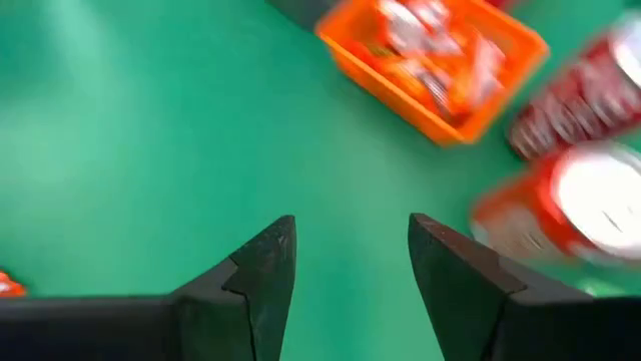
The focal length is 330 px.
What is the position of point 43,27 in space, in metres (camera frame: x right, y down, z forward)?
(-0.322, -0.178, 0.380)

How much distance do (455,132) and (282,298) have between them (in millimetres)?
212

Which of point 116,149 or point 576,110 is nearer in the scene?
point 576,110

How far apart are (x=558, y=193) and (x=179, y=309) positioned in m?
0.193

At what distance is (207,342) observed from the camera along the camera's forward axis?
1.72 inches

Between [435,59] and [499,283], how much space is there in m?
0.274

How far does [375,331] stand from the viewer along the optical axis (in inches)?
10.61

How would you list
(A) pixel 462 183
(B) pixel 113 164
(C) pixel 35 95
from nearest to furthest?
(A) pixel 462 183
(B) pixel 113 164
(C) pixel 35 95

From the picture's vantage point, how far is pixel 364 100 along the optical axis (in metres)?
0.322

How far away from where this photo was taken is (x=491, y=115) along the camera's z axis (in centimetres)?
25.4

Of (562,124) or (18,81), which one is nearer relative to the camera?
(562,124)

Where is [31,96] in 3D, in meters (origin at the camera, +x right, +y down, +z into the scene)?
(-0.315, -0.090, 0.355)

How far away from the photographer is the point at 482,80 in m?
0.273

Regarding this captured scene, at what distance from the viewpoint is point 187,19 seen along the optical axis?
364 mm

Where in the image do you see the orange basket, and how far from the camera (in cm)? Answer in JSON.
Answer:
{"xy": [436, 60], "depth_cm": 29.3}

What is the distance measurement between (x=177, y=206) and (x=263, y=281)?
27.1 cm

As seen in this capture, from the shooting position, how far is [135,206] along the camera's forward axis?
31.4 cm

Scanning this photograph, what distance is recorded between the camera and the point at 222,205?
307 mm
